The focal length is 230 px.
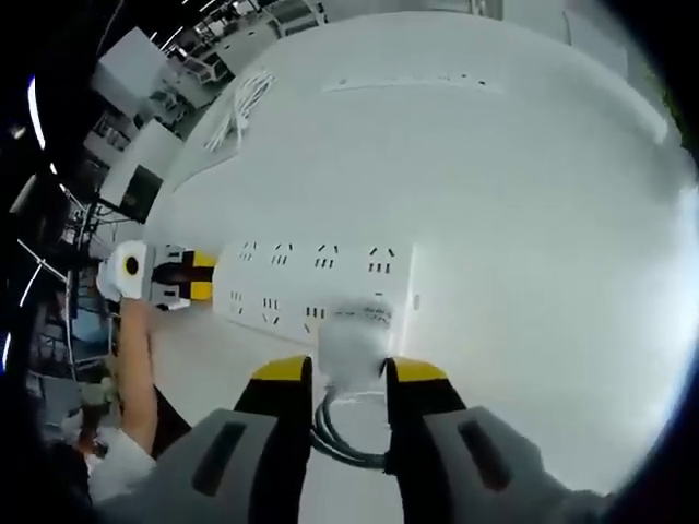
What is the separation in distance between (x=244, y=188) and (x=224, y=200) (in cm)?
4.1

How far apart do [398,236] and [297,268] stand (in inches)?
3.68

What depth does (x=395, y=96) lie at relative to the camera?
25.8cm

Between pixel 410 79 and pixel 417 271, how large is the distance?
0.299m

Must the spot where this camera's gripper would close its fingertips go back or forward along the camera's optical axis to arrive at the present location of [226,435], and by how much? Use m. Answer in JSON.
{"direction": "back", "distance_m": 0.082}

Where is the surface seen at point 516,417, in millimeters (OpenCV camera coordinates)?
(144, 135, 123)

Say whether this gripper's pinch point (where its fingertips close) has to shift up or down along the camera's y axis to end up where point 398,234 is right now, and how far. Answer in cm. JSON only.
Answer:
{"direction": "up", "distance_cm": 8.0}

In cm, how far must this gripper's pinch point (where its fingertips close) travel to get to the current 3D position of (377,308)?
4.3

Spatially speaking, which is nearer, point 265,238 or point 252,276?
point 252,276

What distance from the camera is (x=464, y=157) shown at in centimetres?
20.3

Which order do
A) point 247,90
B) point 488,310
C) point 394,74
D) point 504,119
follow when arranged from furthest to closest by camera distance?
point 247,90 → point 394,74 → point 504,119 → point 488,310

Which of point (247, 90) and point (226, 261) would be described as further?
point (247, 90)

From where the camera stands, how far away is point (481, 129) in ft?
0.674

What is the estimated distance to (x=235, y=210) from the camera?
289 millimetres

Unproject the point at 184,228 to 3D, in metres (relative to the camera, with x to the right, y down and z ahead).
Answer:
(-0.293, -0.057, 0.332)

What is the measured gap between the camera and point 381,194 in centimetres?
22.2

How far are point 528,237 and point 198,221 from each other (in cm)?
44.3

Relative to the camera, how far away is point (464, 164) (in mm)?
202

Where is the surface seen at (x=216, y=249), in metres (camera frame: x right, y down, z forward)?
(-0.182, -0.016, 0.281)

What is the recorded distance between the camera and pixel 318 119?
289mm

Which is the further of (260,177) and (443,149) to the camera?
(260,177)

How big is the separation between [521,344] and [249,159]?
413mm

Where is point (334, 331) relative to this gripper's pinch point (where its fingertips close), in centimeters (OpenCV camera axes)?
(-1.8, -2.0, -1.4)

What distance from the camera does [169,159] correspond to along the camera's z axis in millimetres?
1591

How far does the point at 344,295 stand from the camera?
176 millimetres

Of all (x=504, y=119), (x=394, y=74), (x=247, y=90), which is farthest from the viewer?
(x=247, y=90)

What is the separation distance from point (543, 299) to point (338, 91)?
0.393 metres
